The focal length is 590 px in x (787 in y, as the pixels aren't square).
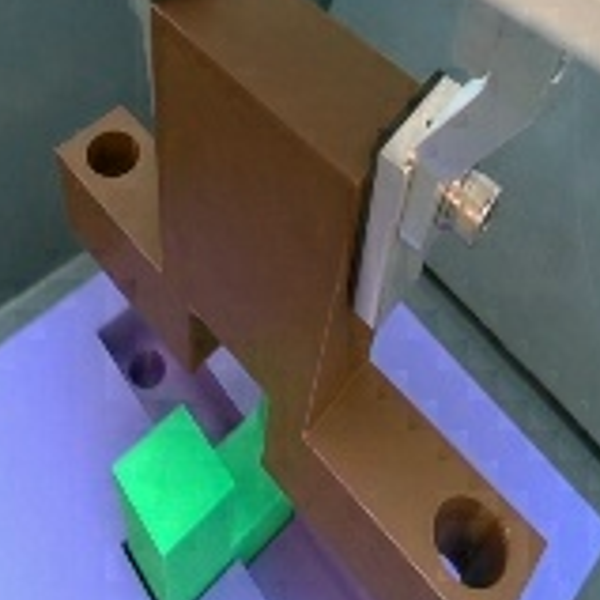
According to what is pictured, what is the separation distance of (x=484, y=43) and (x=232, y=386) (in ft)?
0.656

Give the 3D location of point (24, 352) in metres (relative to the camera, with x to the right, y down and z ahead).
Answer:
(-0.131, 0.019, 0.268)

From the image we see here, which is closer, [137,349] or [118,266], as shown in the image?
[118,266]

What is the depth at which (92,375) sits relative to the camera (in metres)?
0.268

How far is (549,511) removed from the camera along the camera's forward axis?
26.8 cm

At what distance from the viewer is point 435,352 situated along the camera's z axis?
30.2cm

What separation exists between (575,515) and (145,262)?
0.674ft

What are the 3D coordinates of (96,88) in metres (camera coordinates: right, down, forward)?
(-0.120, -0.093, 0.338)

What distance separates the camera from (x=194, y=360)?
0.650 feet

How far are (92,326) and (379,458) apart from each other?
17.1cm

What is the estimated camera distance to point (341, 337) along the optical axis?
0.483 feet

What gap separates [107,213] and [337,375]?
0.297ft

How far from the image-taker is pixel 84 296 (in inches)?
11.36

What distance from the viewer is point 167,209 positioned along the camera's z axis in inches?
6.46

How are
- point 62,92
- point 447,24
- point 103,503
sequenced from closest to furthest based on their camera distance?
point 103,503
point 62,92
point 447,24

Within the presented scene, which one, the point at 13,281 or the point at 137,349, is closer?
the point at 137,349

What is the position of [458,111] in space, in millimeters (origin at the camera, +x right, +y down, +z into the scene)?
(27, -24, 102)

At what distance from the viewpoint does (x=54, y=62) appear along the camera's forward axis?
31.5cm

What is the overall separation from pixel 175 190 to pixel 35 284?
23.7cm

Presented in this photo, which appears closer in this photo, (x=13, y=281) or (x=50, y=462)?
(x=50, y=462)

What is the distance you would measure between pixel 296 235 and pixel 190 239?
0.147 ft

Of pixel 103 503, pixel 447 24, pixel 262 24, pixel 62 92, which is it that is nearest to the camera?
pixel 262 24

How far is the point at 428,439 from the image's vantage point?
0.171m
